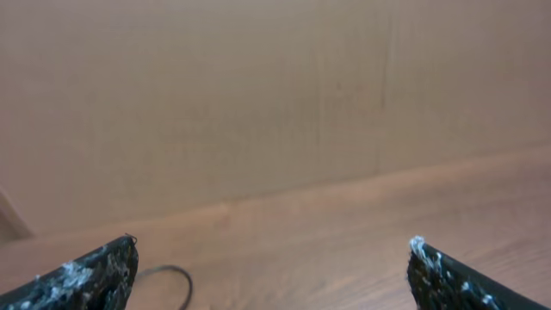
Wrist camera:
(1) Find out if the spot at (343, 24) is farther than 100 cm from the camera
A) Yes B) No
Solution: B) No
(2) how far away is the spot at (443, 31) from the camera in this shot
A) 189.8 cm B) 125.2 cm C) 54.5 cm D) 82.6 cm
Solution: C) 54.5 cm
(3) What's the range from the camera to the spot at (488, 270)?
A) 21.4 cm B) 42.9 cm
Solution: B) 42.9 cm
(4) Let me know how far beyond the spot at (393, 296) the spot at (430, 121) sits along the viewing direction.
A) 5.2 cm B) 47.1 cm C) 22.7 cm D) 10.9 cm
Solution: C) 22.7 cm
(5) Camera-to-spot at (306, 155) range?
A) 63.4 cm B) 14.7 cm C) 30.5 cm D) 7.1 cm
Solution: A) 63.4 cm
